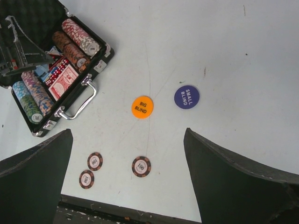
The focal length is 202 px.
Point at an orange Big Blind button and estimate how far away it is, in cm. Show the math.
Location: (141, 106)
Opposite edges: (131, 107), (153, 107)
Size in the image = 153 - 131 = 22 px
Physical size ≈ 4.9 cm
Distance = focal length * physical size / size in the image = 202 * 4.9 / 22 = 45.0 cm
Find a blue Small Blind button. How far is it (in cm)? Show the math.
Location: (186, 97)
Opposite edges: (174, 97), (199, 97)
Size in the image = 199 - 174 = 25 px
Physical size ≈ 4.8 cm
Distance = focal length * physical size / size in the image = 202 * 4.8 / 25 = 38.8 cm
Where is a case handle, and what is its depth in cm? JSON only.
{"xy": [85, 104], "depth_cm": 49.5}
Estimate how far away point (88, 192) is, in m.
0.435
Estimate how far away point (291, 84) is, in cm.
31.9
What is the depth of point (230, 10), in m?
0.396
